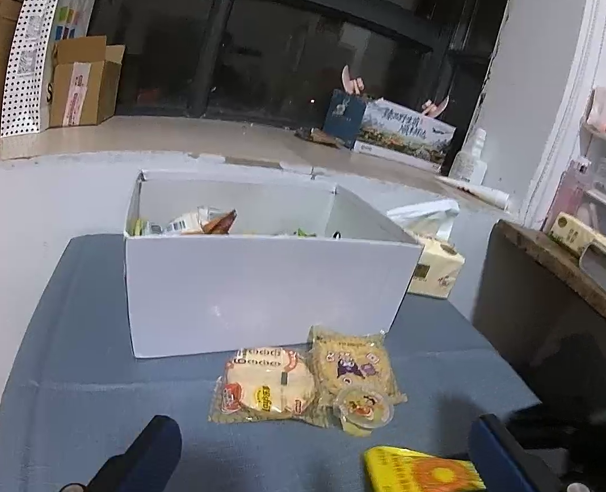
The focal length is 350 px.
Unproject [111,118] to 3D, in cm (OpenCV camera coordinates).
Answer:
(-51.2, -36.9, 80.1)

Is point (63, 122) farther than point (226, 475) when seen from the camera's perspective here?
Yes

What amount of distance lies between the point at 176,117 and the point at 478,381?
956 mm

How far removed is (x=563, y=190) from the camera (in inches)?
28.72

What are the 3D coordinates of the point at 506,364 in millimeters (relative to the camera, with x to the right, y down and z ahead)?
(277, 150, 395)

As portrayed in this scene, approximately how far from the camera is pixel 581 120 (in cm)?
65.1

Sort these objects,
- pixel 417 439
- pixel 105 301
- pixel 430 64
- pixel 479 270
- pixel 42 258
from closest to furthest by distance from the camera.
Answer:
1. pixel 417 439
2. pixel 105 301
3. pixel 42 258
4. pixel 479 270
5. pixel 430 64

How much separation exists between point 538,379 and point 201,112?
5.061 ft

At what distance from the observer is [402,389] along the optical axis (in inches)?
12.47

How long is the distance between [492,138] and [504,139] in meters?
0.040

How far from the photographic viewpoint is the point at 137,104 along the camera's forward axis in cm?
89.2

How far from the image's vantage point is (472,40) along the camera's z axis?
96.0 cm

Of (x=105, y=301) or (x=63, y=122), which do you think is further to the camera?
(x=63, y=122)

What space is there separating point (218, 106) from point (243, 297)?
0.862 m

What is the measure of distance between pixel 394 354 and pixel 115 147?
19.46 inches

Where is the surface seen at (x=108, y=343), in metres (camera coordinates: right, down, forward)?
(-0.189, 0.084, 0.288)

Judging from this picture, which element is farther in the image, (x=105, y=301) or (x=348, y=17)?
(x=348, y=17)

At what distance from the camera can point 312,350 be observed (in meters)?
0.325

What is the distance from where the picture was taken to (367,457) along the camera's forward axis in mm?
226

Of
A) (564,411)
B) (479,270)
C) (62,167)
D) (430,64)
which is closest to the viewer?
(564,411)

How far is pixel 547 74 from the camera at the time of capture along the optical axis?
657 mm

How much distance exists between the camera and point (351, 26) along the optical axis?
962mm

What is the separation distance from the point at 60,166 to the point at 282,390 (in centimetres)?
44.9
